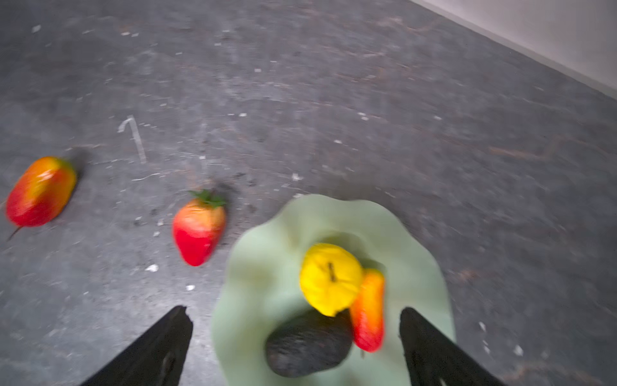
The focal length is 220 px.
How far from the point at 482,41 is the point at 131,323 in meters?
0.598

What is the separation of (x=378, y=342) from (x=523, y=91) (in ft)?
1.270

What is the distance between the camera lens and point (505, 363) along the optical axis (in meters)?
0.255

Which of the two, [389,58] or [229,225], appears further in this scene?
[389,58]

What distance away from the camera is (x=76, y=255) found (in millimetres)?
261

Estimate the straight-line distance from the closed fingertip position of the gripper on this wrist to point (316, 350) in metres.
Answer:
0.141

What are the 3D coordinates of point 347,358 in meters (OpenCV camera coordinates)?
(0.045, 0.153, 0.214)

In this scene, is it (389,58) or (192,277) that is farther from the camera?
(389,58)

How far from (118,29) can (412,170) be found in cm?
45.9

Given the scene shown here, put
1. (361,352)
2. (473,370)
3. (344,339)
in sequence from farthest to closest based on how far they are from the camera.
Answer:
(361,352) → (344,339) → (473,370)

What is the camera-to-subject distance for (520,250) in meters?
0.278

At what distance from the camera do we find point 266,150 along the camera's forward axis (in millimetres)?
289

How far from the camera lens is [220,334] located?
0.667ft

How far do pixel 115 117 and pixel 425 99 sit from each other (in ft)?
1.409

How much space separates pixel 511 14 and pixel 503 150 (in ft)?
0.594

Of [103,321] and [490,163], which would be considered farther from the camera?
[490,163]

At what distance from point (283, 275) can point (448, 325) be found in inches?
6.58

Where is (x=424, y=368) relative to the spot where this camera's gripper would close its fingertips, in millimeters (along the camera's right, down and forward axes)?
(46, 11, -14)

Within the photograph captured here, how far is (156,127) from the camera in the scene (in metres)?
0.290

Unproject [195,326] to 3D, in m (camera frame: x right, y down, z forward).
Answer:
(-0.123, 0.145, 0.252)

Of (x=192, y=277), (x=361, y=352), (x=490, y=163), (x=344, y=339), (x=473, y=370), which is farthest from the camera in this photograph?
(x=490, y=163)

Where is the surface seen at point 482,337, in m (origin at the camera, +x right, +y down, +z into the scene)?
(0.217, 0.162, 0.259)

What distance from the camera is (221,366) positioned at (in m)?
0.199

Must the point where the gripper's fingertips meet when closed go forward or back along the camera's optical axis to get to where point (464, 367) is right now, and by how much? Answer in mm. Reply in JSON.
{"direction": "back", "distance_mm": 32}

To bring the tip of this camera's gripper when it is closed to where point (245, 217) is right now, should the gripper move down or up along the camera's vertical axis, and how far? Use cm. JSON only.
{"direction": "up", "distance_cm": 2.2}

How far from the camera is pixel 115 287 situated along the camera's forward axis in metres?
0.256

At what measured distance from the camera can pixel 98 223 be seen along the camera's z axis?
0.877ft
